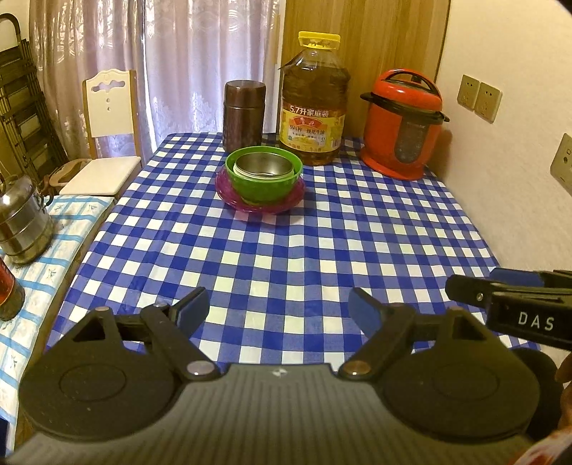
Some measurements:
For this image, determine the depth of the white wooden chair seen at (107,107). No need to be exact.

119 centimeters

how far away is the brown cylindrical canister seen at (244,114) from the camera in this shot
No need to be exact.

64 centimeters

Can you tell how far the round steel bowl seen at (263,166) is from the camera? No need to be exact.

54 centimeters

